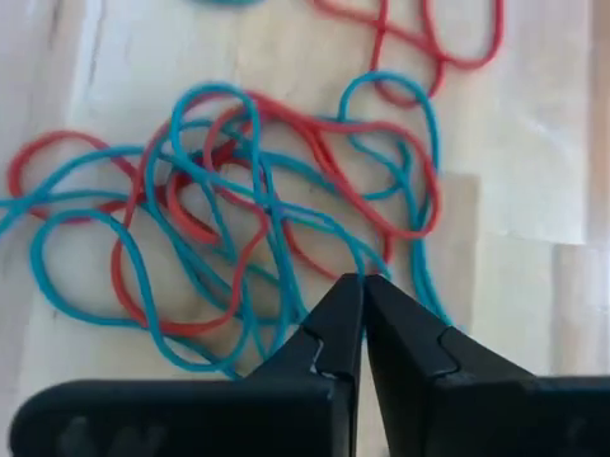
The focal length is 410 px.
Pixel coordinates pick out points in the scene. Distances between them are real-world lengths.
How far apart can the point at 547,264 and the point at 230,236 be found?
0.109m

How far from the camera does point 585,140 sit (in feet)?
0.483

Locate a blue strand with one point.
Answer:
(379, 259)

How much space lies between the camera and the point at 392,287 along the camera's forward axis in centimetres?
9.6

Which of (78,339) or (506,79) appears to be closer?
(78,339)

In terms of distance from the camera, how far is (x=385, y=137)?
0.137 meters

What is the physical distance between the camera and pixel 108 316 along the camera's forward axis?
122 mm

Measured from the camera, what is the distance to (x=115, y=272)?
12.1 cm

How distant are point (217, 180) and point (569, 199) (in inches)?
4.88

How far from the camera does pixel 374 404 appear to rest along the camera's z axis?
0.423 ft

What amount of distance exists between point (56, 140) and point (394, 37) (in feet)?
0.367

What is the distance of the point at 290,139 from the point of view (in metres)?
0.132

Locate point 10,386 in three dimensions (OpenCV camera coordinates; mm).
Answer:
(-80, 43, 118)

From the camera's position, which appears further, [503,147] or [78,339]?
[503,147]

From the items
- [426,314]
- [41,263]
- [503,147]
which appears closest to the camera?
[426,314]

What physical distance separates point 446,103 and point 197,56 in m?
0.084

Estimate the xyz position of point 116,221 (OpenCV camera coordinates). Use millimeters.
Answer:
(-53, -2, 120)

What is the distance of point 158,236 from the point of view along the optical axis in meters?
0.125
